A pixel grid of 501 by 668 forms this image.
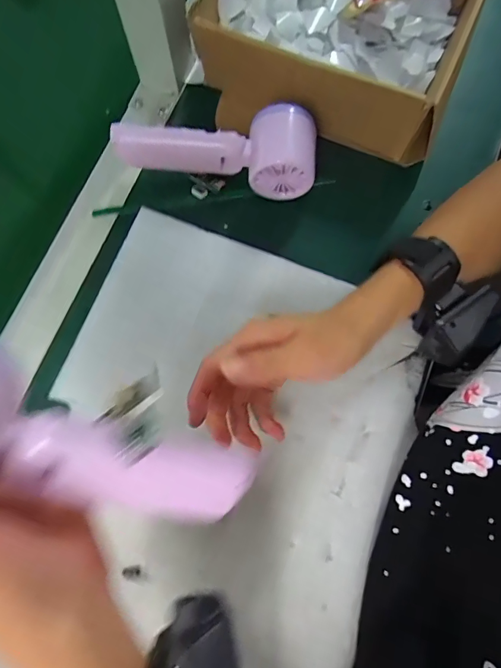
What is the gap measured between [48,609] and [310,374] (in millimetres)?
169

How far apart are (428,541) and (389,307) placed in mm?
152

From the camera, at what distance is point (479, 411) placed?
0.252 meters

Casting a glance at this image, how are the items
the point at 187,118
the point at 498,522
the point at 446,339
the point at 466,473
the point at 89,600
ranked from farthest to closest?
the point at 187,118, the point at 446,339, the point at 466,473, the point at 498,522, the point at 89,600

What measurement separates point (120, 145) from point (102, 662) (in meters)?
0.336

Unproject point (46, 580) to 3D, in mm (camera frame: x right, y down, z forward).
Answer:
(-80, 97, 162)

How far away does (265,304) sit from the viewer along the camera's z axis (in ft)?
1.142

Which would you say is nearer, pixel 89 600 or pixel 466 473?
pixel 89 600

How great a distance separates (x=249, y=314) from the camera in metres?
0.349

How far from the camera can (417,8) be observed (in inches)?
15.43

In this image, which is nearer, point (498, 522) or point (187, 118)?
point (498, 522)

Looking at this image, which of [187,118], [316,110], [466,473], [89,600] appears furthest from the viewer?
[187,118]

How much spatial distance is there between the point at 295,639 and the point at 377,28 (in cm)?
50.9

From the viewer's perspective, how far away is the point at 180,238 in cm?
35.5

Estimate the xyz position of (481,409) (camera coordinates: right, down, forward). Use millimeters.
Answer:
(140, 46, 251)

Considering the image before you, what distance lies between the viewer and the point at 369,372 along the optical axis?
0.332 metres

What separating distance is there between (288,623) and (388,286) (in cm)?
24.7

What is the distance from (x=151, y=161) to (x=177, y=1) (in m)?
0.125

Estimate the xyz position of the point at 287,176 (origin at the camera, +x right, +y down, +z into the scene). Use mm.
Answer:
(31, -130, 340)

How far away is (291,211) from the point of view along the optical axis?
0.371 meters

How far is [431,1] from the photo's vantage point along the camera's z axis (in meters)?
0.393

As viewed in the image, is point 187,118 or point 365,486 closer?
point 365,486

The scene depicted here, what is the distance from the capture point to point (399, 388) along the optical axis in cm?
32.8
